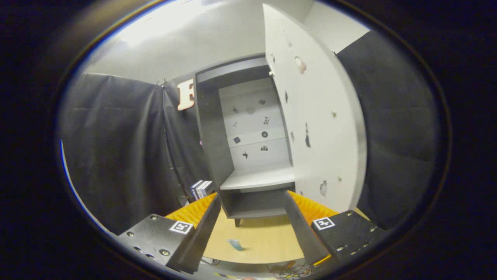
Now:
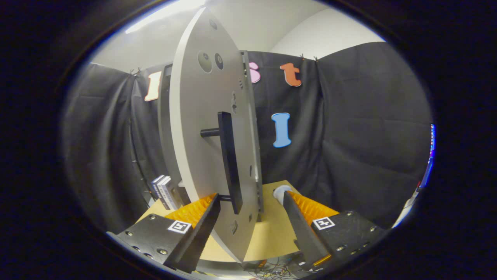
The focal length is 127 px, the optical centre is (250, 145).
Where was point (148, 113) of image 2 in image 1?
[183, 122]
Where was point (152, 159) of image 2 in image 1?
[190, 165]
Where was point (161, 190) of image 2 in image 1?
[199, 194]
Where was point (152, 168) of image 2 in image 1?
[190, 174]
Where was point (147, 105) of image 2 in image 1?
[181, 114]
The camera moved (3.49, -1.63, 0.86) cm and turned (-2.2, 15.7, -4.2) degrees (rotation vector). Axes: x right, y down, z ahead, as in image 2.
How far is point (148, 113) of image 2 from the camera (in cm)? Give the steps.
Same point in image 1: (183, 122)
Lens distortion: too large to triangulate
Depth by eye ≈ 71.8 cm
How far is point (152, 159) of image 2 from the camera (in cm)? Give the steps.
Same point in image 1: (190, 165)
Lens distortion: too large to triangulate
Depth by eye ≈ 78.6 cm
